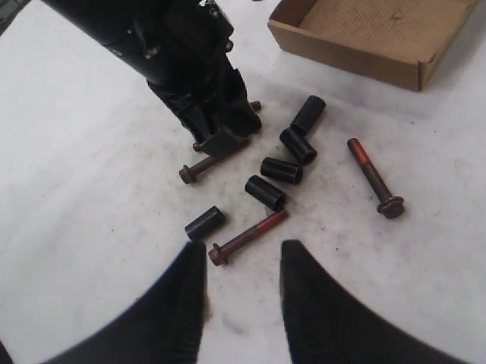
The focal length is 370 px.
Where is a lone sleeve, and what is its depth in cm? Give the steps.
Position in the image: (206, 223)
Opposite edges: (188, 237), (222, 212)
Size in the image = √((222 - 188)² + (237 - 212)²) = 42 px
True size ≈ 3.7 cm
Distance = focal length × true size / size in the image = 370 × 3.7 / 42 = 32.6 cm
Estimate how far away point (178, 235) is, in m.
0.349
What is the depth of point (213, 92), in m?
0.255
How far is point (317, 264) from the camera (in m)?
0.097
